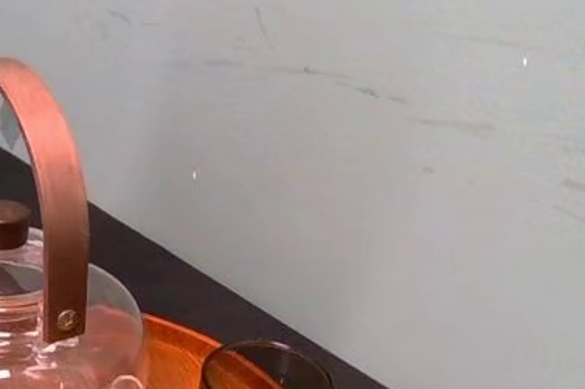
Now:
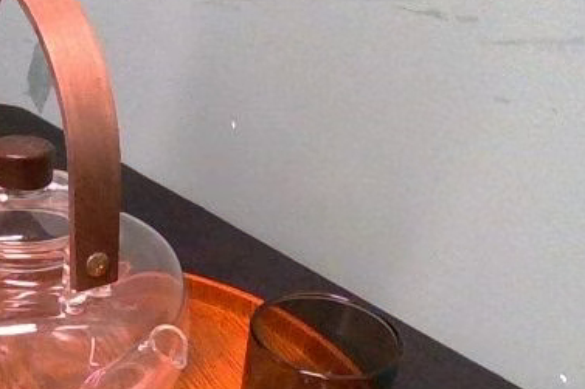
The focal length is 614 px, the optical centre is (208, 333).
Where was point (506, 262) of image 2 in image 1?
[433, 311]
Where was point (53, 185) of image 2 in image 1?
[28, 242]
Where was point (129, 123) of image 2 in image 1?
[97, 165]
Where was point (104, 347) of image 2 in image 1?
[72, 388]
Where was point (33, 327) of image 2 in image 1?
[7, 373]
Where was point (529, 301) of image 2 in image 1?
[453, 346]
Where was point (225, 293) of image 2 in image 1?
[182, 334]
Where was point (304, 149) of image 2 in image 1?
[258, 201]
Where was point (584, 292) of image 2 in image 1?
[497, 340]
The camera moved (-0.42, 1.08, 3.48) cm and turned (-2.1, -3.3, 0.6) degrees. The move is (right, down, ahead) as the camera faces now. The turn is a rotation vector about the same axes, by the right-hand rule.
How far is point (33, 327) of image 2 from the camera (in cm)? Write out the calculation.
In image 1: (7, 373)
Lens distortion: small
With the camera's turn undone = (7, 373) rotated by (2.1, 3.3, -0.6) degrees = (46, 352)
Shift in y = 352 - 327 = 25 px
Pixels from centre = 352 - 333 = 19 px
Depth = (focal length * move down - pixels from centre * move ahead) / shift = (614 * 1.08 - 19 * 3.48) / 25 = (663.12 - 66.12) / 25 = 597 / 25 = 23.9 cm
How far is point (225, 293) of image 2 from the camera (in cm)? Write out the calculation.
In image 1: (182, 334)
Lens distortion: small
With the camera's turn undone = (182, 334) rotated by (2.1, 3.3, -0.6) degrees = (217, 312)
Shift in y = 312 - 293 = 19 px
Pixels from centre = 312 - 333 = -21 px
Depth = (focal length * move down - pixels from centre * move ahead) / shift = (614 * 1.08 - (-21) * 3.48) / 19 = (663.12 - (-73.08)) / 19 = 736.2 / 19 = 38.7 cm
